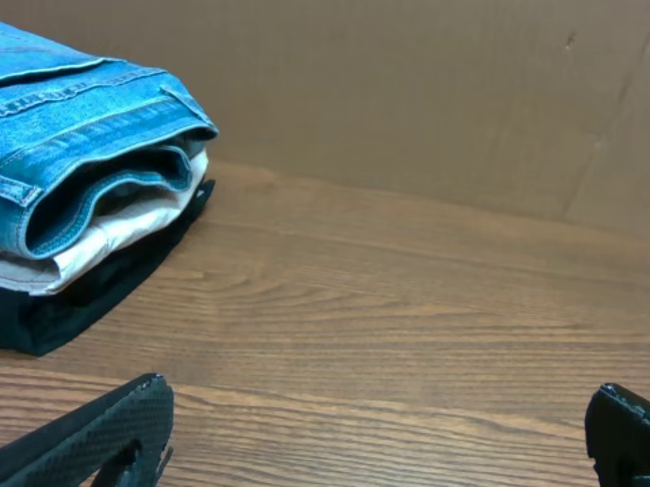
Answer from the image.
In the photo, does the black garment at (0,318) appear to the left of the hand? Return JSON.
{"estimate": true}
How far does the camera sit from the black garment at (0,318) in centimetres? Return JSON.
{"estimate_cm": 26.3}
